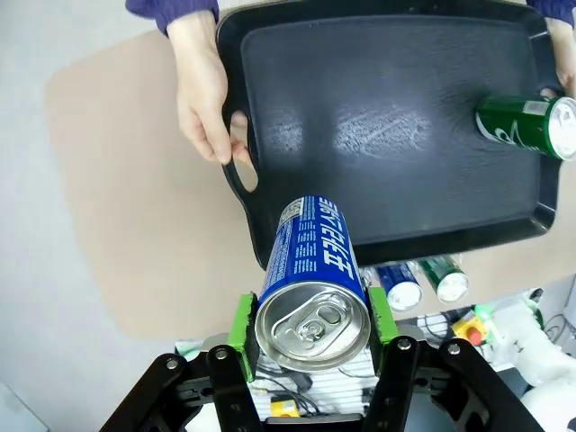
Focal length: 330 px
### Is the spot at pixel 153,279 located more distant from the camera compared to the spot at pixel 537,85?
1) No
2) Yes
2

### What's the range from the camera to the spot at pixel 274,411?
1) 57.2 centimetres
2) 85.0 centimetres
2

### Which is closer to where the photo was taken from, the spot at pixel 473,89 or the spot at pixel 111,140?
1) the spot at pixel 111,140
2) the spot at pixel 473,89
2

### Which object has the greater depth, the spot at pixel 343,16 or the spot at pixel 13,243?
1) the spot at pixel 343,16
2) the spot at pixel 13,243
2

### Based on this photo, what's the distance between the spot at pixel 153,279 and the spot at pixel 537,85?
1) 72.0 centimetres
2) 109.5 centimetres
1

